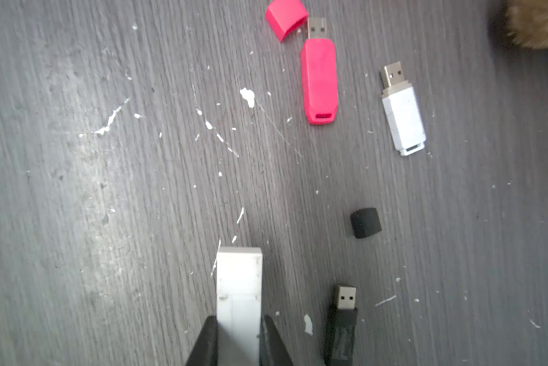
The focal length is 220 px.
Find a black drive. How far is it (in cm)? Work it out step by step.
Pixel: (341, 329)
Endpoints: (326, 327), (355, 330)
Span in pixels = sqrt((355 - 326)^2 + (330 - 327)^2) = 29 px
Real span ≈ 1.8 cm
Depth = focal length * real span / span in pixels = 220 * 1.8 / 29 = 13.7 cm
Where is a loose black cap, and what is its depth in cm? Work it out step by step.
Pixel: (365, 223)
Endpoints: (351, 226), (379, 219)
Span in pixels = sqrt((379 - 351)^2 + (226 - 219)^2) = 29 px
Real span ≈ 1.7 cm
Depth = focal length * real span / span in pixels = 220 * 1.7 / 29 = 12.9 cm
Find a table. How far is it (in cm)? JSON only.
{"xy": [74, 205], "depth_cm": 11.7}
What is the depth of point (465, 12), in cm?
15.3
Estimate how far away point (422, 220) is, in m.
0.152
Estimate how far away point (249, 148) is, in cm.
13.1
